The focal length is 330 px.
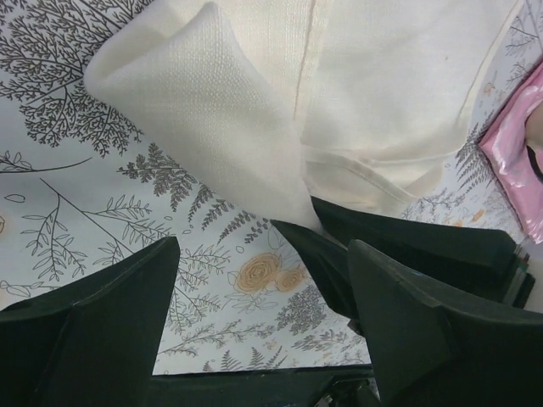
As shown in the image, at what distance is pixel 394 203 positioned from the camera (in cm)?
25.7

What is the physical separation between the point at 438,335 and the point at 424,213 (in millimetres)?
309

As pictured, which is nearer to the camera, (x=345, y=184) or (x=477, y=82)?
(x=345, y=184)

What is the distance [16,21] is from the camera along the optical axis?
0.114m

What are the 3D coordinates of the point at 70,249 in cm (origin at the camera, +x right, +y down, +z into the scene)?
(-10.0, 2.2, 16.9)

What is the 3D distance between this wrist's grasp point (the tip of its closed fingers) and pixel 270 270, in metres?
0.121

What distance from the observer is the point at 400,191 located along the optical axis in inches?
9.75

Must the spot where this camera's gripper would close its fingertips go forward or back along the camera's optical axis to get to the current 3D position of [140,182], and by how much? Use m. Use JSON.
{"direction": "forward", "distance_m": 0.020}

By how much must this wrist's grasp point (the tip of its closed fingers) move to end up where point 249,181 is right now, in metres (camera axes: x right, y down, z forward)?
(-0.006, -0.030, 0.011)

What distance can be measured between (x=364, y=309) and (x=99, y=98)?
0.428 ft

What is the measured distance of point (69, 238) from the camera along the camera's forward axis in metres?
0.166

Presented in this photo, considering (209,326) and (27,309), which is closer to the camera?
(27,309)

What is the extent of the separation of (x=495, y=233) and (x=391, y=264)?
0.082 meters

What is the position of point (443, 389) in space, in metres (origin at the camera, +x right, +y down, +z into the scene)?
(0.039, 0.040, 0.072)

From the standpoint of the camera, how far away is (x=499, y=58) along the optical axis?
271 mm

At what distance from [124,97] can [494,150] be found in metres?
0.343

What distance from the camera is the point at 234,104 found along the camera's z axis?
0.452ft

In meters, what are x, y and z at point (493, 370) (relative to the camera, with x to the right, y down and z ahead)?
(0.040, 0.029, 0.057)

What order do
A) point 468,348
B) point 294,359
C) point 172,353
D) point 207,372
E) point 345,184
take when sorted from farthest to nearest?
point 294,359, point 207,372, point 172,353, point 345,184, point 468,348

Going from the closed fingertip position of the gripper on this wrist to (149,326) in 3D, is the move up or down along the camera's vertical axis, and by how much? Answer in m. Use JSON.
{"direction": "down", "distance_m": 0.024}

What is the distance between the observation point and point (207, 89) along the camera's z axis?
5.11 inches

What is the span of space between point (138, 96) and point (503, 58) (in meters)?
0.300

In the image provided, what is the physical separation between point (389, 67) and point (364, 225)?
103mm

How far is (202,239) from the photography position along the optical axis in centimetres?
21.1

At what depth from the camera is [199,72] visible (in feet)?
0.411

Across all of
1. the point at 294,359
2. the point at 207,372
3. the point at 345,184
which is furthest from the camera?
the point at 294,359

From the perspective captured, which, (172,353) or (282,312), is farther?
(282,312)
